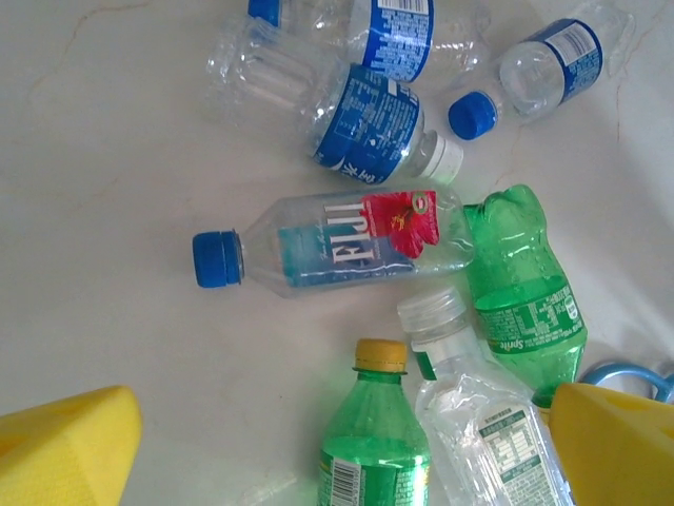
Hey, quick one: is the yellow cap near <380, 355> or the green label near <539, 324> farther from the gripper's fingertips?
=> The green label.
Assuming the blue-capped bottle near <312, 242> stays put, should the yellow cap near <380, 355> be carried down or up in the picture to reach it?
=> Up.
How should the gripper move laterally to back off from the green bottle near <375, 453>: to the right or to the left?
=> Left.
